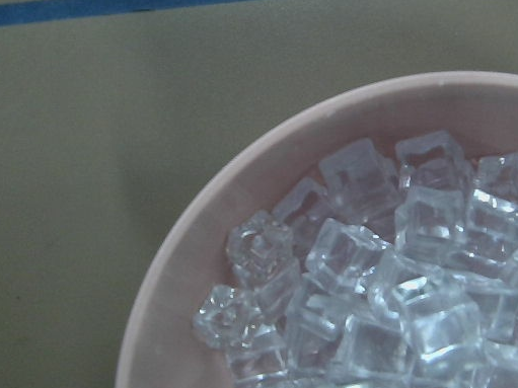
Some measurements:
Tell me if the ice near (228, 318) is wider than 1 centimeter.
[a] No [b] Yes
[b]
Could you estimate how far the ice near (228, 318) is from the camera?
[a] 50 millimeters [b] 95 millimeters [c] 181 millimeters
[c]
